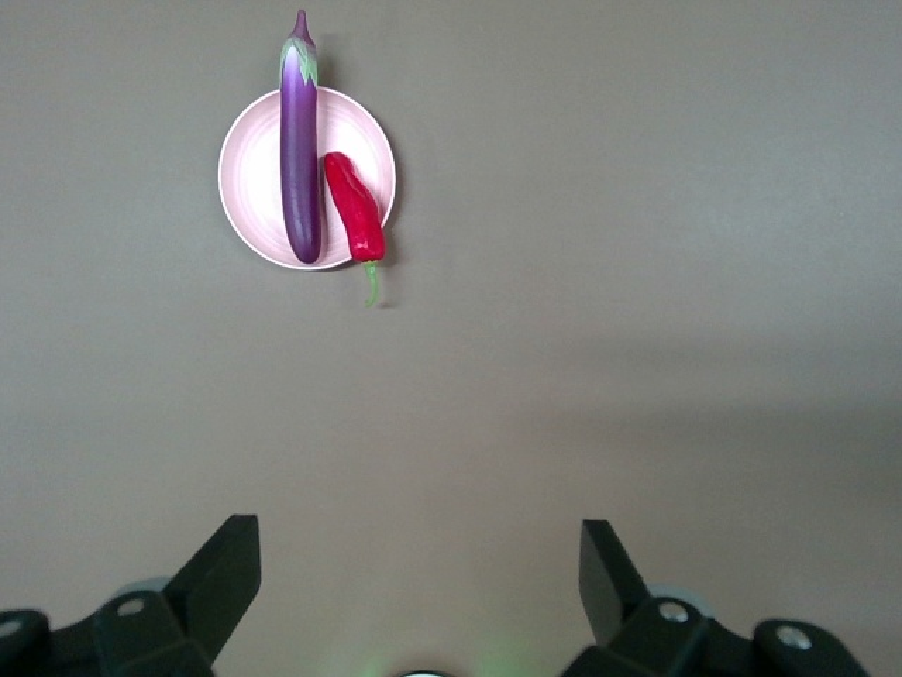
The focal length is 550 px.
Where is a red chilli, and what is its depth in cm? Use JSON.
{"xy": [355, 203], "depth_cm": 58.2}
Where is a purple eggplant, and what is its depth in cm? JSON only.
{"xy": [299, 52], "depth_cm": 54.4}
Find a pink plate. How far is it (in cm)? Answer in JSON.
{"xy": [348, 130], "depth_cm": 61.2}
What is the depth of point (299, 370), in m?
0.658
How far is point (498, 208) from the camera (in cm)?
62.4
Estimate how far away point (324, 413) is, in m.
0.664
